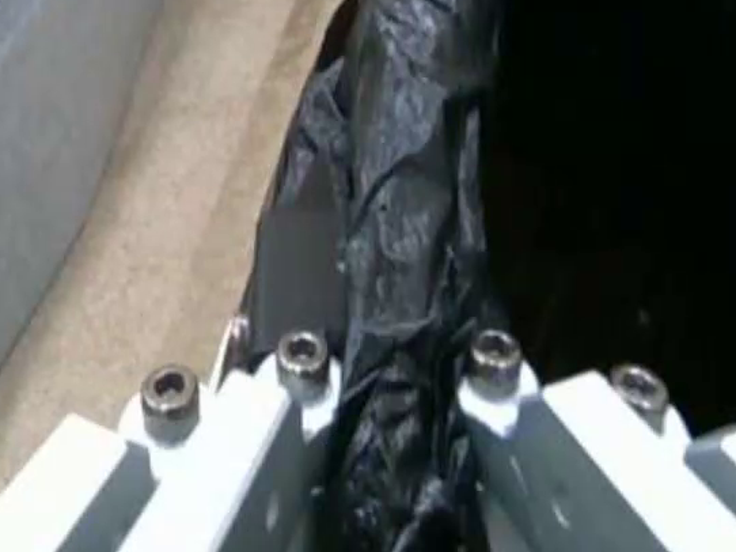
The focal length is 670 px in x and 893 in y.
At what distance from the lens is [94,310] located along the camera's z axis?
1.870 ft

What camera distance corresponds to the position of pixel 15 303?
0.538 metres

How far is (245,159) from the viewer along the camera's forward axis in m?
0.665

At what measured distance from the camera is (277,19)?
80.9cm

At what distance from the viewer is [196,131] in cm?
69.9

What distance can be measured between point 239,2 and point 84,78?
285mm

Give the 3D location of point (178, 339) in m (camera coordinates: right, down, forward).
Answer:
(-0.159, 0.039, 0.546)

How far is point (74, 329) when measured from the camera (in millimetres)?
560

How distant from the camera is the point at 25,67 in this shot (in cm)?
52.6

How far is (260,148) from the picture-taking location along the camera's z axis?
674 mm

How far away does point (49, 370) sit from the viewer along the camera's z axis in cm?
53.7

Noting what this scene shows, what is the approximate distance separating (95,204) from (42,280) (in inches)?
3.83

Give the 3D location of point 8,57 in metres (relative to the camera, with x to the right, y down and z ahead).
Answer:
(-0.295, -0.134, 0.503)

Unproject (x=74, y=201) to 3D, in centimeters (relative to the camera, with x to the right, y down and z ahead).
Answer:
(-28.3, -5.3, 60.7)
